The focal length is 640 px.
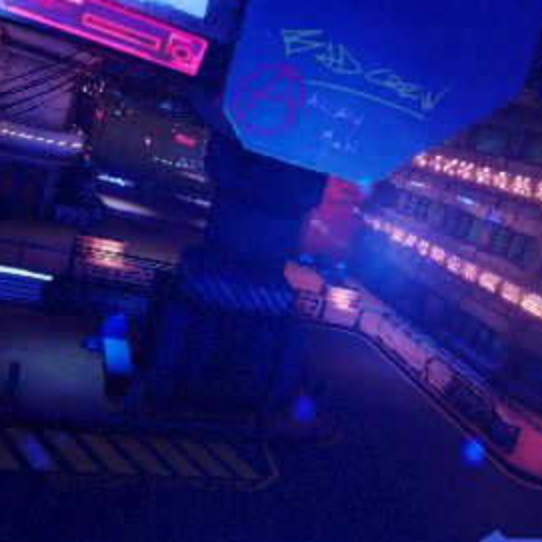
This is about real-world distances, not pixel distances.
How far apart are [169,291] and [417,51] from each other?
32.4 feet

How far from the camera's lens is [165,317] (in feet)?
60.2

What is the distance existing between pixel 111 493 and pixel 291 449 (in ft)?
17.3

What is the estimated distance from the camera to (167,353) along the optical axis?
18288 mm

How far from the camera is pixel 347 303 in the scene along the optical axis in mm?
35953

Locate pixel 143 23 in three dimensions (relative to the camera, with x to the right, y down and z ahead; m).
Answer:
(-2.43, -5.09, 14.41)

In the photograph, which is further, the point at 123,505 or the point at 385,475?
the point at 385,475

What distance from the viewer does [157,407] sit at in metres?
17.5

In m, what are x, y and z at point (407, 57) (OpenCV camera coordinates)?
(3.34, -5.11, 15.23)

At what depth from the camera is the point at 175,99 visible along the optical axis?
154 feet

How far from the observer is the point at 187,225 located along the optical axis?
46.4m

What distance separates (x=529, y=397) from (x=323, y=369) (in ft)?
29.8

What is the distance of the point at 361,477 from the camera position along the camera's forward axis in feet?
56.1

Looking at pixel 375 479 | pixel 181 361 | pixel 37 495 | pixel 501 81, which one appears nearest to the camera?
pixel 37 495

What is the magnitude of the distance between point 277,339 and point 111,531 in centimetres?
751

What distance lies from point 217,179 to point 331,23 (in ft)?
18.7

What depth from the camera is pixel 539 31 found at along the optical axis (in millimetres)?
15814

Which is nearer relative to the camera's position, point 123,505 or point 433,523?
point 123,505

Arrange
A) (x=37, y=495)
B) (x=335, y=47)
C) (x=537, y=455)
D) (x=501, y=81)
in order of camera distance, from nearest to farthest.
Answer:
(x=37, y=495) → (x=335, y=47) → (x=501, y=81) → (x=537, y=455)

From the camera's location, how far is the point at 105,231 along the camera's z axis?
1496 inches

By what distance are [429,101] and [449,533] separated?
10.8 m

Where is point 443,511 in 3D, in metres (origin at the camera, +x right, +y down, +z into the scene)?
(4.60, 6.41, 16.20)

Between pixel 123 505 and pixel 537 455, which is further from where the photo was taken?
pixel 537 455
